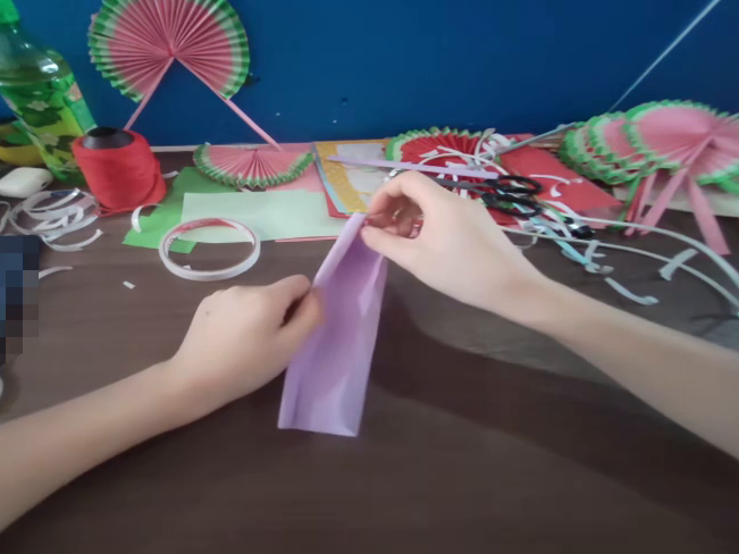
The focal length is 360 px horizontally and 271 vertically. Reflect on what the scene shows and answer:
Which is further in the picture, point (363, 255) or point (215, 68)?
point (215, 68)

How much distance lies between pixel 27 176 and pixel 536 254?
0.51 metres

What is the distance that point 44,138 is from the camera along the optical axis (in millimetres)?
247

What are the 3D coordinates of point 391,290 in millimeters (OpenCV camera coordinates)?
(16, 13, 319)

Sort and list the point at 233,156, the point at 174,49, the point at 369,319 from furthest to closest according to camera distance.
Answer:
the point at 233,156, the point at 174,49, the point at 369,319

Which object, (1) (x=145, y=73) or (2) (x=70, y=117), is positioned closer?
(2) (x=70, y=117)

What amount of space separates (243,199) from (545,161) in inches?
13.58

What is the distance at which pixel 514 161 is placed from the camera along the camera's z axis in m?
0.44

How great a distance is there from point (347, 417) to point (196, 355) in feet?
0.29

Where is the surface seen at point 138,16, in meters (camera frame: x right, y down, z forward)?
(-0.190, -0.296, 0.231)

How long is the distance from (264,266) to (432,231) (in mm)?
147

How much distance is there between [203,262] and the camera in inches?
11.37

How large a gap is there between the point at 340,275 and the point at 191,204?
0.20m

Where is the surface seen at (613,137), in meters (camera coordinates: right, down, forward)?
(0.262, -0.207, 0.456)

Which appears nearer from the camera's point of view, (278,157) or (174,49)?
(174,49)

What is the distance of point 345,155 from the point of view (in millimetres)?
418

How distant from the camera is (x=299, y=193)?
36.6 centimetres

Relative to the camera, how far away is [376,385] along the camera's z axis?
0.25m

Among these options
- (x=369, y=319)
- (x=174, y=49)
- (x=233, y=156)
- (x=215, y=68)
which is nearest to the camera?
(x=369, y=319)

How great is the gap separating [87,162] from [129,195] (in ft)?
0.17

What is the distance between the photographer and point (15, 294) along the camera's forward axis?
0.810ft

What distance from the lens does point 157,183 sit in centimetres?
29.9

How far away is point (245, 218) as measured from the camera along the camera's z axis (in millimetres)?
328
